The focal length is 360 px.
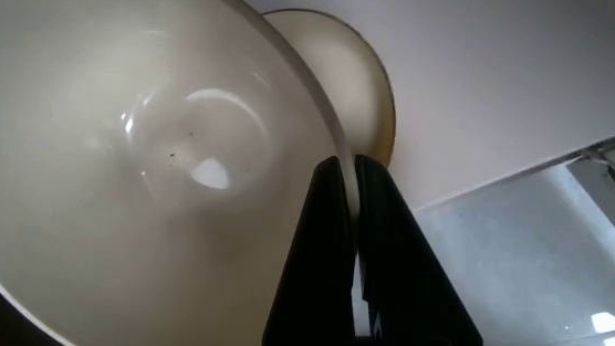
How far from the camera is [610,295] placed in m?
0.490

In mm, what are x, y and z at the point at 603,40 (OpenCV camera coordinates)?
(163, -73, 192)

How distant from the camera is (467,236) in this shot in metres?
0.579

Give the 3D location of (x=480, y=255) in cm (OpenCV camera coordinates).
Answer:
(27.8, 13.3, 56.8)

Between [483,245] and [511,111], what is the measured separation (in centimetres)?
42.1

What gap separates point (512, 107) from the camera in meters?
0.209

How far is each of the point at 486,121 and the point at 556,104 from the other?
0.125 ft

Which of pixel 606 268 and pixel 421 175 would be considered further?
pixel 606 268

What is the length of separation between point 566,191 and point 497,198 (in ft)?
0.318

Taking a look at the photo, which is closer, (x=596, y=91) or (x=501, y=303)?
(x=596, y=91)

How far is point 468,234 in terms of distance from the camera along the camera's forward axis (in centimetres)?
57.8

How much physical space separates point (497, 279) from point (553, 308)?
8.4 cm

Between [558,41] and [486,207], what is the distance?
0.419m

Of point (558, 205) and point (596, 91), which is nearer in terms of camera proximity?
point (596, 91)

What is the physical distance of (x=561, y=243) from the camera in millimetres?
522

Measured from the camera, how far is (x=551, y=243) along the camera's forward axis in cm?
52.8

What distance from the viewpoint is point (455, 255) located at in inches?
22.97

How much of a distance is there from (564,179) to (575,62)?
0.419 metres

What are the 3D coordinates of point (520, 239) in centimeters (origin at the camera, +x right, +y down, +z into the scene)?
(33.1, 10.3, 54.6)

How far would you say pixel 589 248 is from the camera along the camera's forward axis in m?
0.507

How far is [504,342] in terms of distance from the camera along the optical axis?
1.773 feet
